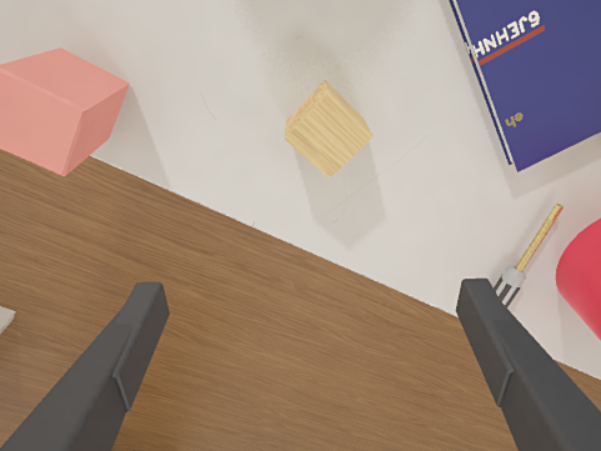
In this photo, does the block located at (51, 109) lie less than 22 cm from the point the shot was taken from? yes
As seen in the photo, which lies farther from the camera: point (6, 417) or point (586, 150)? point (6, 417)
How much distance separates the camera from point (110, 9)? 19.8 cm
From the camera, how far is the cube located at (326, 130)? 19.9 cm
